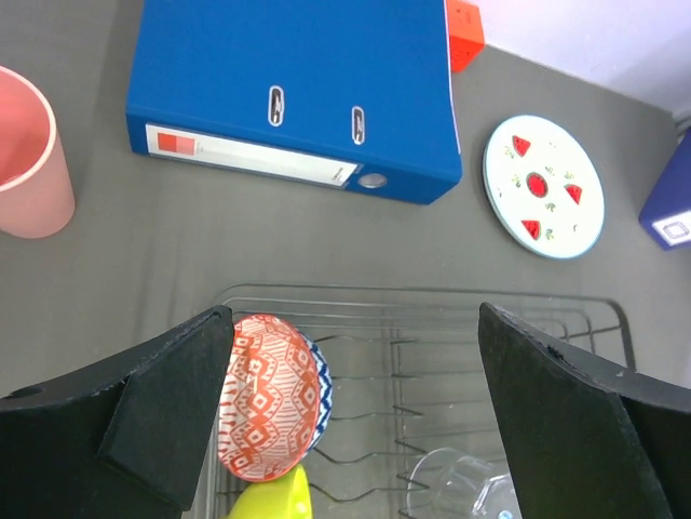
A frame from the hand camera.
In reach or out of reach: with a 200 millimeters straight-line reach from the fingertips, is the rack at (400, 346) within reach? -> no
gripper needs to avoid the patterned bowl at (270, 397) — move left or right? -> right
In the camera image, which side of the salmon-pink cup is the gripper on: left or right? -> right
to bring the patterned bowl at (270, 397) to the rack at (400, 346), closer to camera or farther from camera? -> farther
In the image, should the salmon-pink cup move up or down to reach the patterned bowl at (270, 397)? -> down
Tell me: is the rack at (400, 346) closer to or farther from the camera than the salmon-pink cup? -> farther
